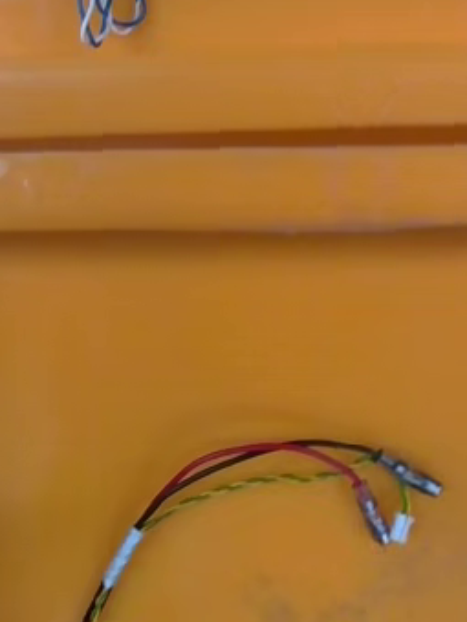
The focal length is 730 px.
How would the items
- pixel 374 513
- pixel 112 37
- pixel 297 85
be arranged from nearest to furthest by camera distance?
pixel 297 85 < pixel 112 37 < pixel 374 513

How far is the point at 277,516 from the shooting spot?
225mm

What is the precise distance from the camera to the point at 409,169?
0.452 ft

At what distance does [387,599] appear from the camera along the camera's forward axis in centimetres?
22.9

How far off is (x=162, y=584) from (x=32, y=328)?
0.301 feet

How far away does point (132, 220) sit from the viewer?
0.144 m

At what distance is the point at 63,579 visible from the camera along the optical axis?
0.234 meters

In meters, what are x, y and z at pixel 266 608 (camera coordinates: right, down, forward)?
(0.011, 0.097, 0.232)

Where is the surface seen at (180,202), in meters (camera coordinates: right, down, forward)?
(-0.010, -0.021, 0.142)

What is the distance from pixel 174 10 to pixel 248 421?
0.387 ft

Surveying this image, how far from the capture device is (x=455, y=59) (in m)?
0.134

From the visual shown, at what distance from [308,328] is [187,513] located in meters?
0.070

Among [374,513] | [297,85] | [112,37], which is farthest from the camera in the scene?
[374,513]

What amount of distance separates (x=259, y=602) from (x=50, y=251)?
5.06 inches

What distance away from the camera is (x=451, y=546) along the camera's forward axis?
22.3 cm

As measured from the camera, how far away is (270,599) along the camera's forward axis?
23.1 cm

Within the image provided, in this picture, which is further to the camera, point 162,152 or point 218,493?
point 218,493

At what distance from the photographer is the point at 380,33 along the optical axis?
194 millimetres

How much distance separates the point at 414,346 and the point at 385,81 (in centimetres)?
9.6

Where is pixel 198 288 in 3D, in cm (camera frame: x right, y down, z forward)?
(-1.0, -0.7, 21.2)

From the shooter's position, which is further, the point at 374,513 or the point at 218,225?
the point at 374,513

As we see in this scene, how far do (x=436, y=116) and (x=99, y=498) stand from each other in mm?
155

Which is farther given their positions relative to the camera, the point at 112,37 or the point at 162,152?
the point at 112,37
